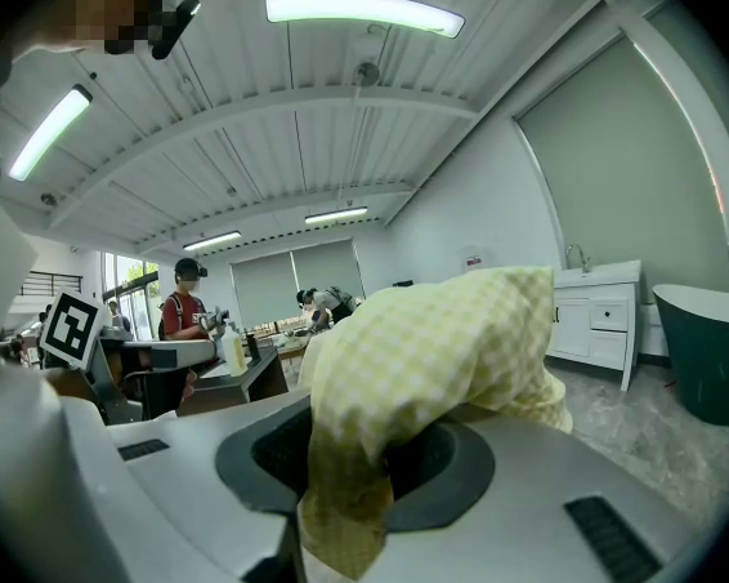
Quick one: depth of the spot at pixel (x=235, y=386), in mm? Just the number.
771
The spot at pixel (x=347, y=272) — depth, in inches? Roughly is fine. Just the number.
200
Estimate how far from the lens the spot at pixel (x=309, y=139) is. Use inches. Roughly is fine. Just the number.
74
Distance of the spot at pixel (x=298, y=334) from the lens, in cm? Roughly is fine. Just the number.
445
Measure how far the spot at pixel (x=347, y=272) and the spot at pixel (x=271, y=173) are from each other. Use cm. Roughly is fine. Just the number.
313
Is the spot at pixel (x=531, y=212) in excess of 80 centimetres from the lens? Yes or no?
yes
